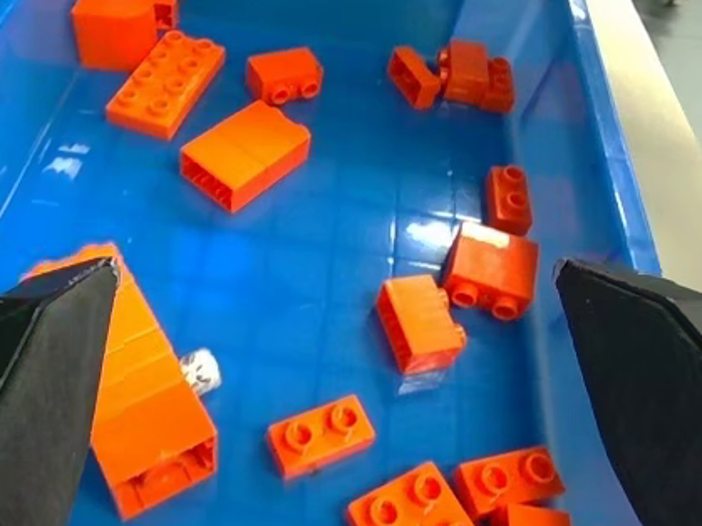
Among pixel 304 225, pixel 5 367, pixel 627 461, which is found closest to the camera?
pixel 5 367

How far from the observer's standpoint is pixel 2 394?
6.2cm

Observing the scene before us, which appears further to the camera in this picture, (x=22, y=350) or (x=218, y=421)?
(x=218, y=421)

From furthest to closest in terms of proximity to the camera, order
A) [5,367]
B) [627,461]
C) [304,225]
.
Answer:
1. [304,225]
2. [627,461]
3. [5,367]

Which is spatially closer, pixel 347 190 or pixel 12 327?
pixel 12 327

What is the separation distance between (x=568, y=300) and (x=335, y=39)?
0.252m

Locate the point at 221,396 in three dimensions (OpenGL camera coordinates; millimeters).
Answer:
(-39, -40, -198)

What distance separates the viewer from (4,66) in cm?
21.5

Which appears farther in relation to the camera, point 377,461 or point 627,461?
point 377,461

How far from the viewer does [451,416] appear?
208 millimetres

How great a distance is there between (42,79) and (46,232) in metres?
0.066

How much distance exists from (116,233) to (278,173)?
65mm

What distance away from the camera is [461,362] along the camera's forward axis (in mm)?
221

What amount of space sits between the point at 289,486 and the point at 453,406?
5.8 cm

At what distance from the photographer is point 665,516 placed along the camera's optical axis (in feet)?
0.256

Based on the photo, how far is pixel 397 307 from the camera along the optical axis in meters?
0.213

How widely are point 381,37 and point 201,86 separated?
9.5 centimetres

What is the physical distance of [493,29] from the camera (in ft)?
1.030

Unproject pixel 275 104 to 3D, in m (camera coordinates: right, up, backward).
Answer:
(-0.032, 0.067, -0.279)

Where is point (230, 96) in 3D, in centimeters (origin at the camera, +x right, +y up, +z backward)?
(-5.2, 7.2, -28.1)

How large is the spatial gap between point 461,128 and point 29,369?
253 mm

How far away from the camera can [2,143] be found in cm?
22.0

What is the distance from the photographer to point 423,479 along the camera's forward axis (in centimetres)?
17.9
